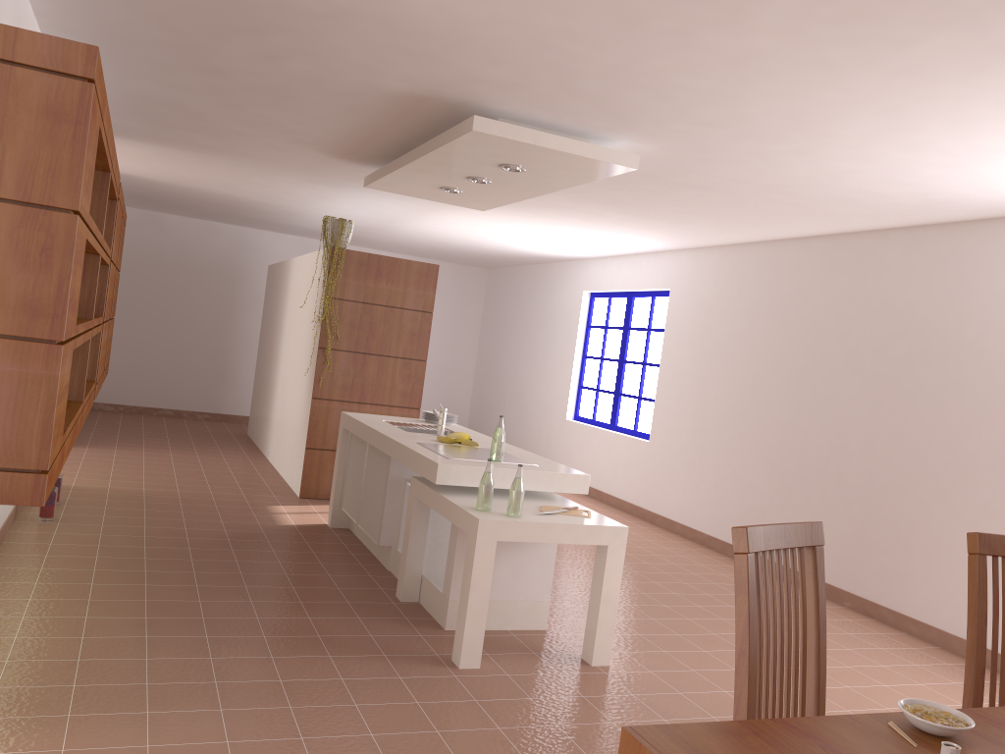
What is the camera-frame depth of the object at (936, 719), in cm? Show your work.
Edges: (897, 703), (973, 727)
Real size across the line of sight ≈ 15.4 cm
Apparent size = √((973 - 897)² + (727 - 703)²) = 80 px
Focal length ≈ 870 px
Distance = focal length × real size / apparent size = 870 × 15.4 / 80 = 167.5 cm
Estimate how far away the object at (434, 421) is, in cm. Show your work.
Edges: (420, 419), (457, 419)
Real size across the line of sight ≈ 26.5 cm
Apparent size = 457 - 420 = 37 px
Distance = focal length × real size / apparent size = 870 × 26.5 / 37 = 623.1 cm
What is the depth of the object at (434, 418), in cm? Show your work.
Edges: (421, 414), (457, 421)
Real size across the line of sight ≈ 26.1 cm
Apparent size = √((457 - 421)² + (421 - 414)²) = 37 px
Distance = focal length × real size / apparent size = 870 × 26.1 / 37 = 613.7 cm
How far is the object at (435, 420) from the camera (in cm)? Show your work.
Edges: (421, 418), (458, 418)
Real size across the line of sight ≈ 26.0 cm
Apparent size = 458 - 421 = 37 px
Distance = focal length × real size / apparent size = 870 × 26.0 / 37 = 611.4 cm
